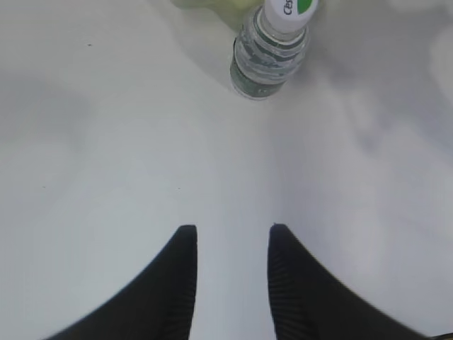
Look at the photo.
<question>Measure the sideways offset of the bottle @ [271, 42] from the jaws. Report lengths in centimeters. Number only. Use signs: + is right.</question>
<answer>3</answer>
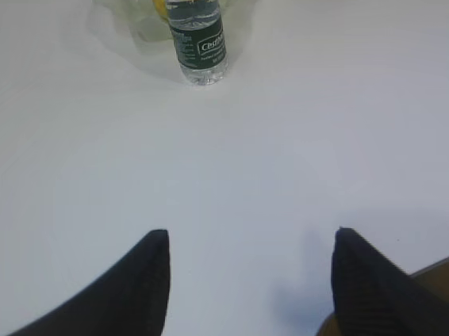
<question>Measure the sideways offset of the bottle @ [193, 14] from the jaws. Report lengths in centimeters. Number only. Positive means right.</question>
<answer>-6</answer>
